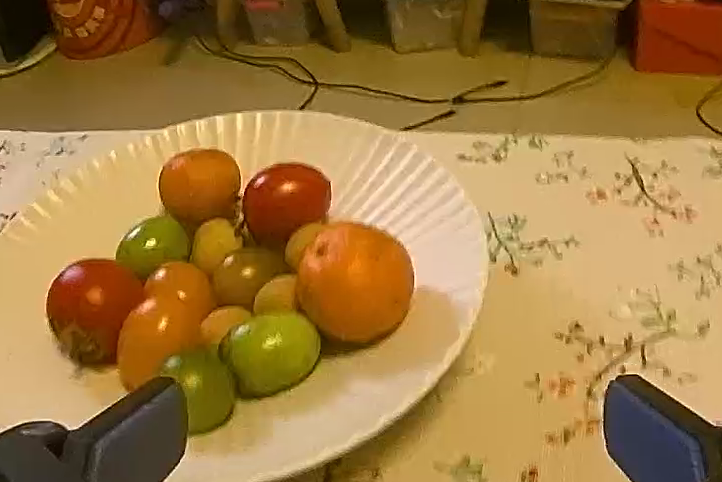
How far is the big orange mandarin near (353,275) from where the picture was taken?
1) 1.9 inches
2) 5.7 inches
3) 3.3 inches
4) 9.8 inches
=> 4
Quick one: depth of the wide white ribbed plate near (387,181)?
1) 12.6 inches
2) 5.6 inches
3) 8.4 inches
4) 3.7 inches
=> 1
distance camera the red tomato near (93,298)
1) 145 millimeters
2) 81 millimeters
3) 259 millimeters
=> 3
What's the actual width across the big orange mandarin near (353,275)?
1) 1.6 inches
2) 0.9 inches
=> 1
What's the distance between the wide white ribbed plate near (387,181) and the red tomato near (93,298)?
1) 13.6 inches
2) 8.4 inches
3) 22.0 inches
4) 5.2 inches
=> 4
